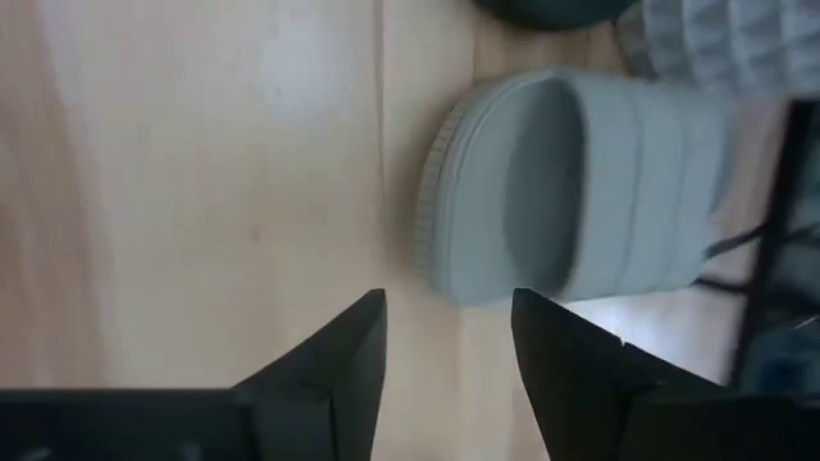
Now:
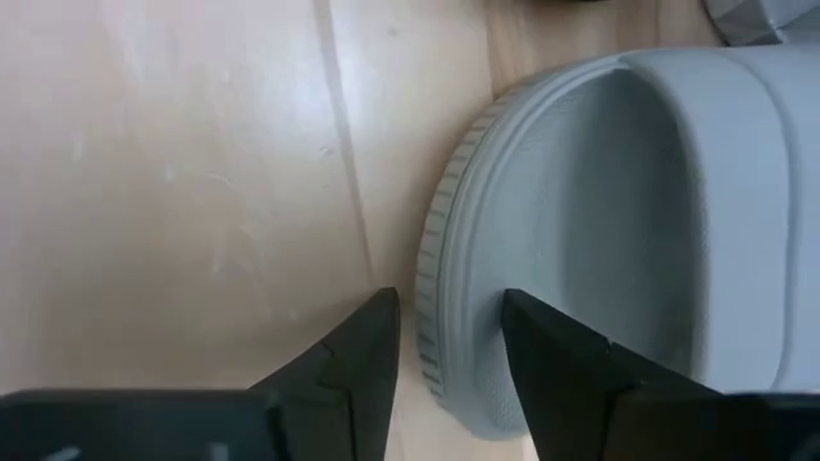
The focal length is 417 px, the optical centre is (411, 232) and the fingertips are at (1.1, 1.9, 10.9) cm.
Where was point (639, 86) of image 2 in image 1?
[564, 91]
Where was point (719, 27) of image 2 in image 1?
[630, 61]
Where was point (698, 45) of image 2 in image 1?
[610, 71]
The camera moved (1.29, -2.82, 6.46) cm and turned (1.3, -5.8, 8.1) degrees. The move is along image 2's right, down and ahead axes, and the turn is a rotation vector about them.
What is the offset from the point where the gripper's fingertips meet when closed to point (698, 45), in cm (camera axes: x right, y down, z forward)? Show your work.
Same point in image 1: (610, 71)
Lens distortion: small
Corrected for the turn = (610, 71) rotated by (-1.3, 5.8, -8.1) degrees = (636, 43)
Disparity in x = 636 - 698 = -62 px
Pixels from centre = 636 - 411 = 225 px
Depth = (focal length × move right - pixels from centre × move ahead) / disparity = (417 × 1.29 - 225 × 6.46) / (-62) = (537.93 - 1453.5) / (-62) = -915.57 / (-62) = 14.8 cm
Right of the camera ≈ 10.4 cm
Down from the camera ≈ -6.7 cm
From the fingertips = (right, down, depth) - fingertips = (10.4, -6.7, 14.8) - (1.1, 1.9, 10.9) = (9.3, -8.6, 3.9) cm
Between the fingers? no
